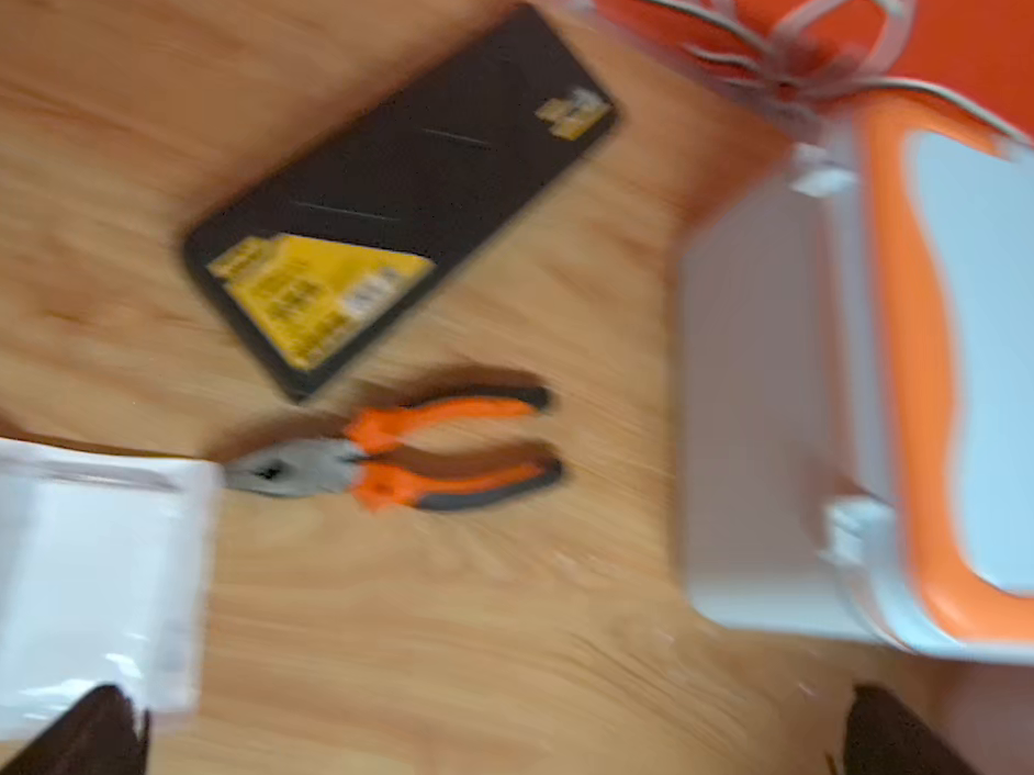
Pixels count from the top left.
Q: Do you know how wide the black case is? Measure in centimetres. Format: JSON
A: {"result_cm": 8.7}
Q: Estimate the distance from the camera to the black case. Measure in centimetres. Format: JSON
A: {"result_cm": 38.2}
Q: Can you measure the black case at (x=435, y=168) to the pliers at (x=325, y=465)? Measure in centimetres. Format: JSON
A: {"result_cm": 15.1}
